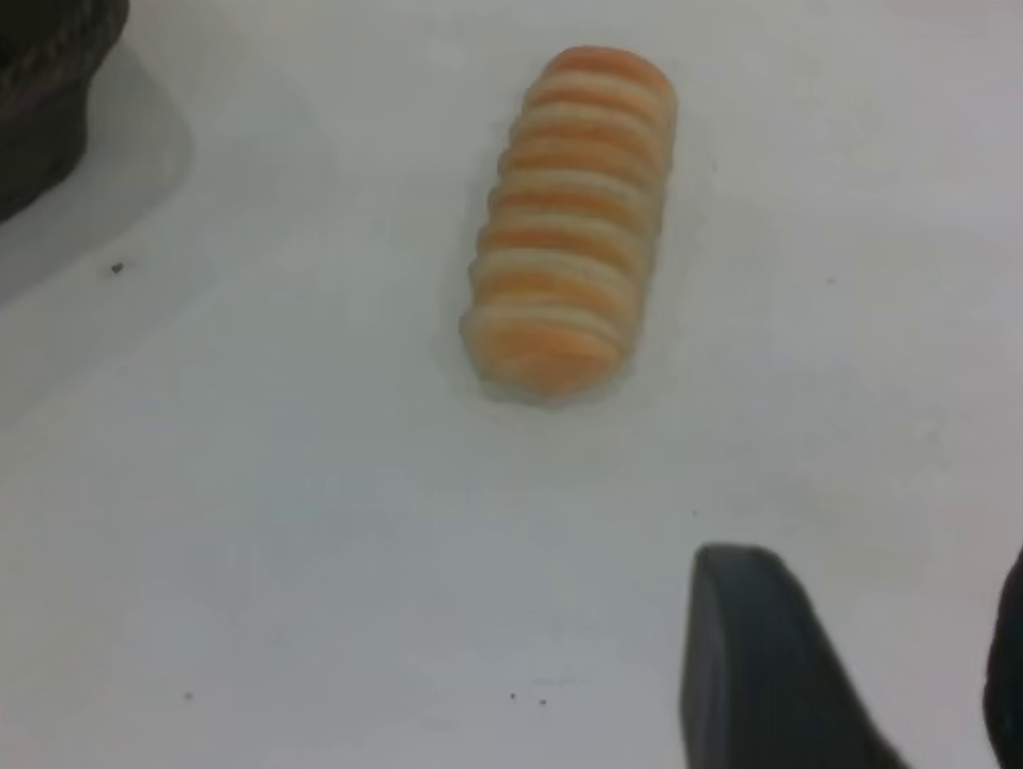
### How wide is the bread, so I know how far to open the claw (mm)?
62

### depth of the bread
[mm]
441

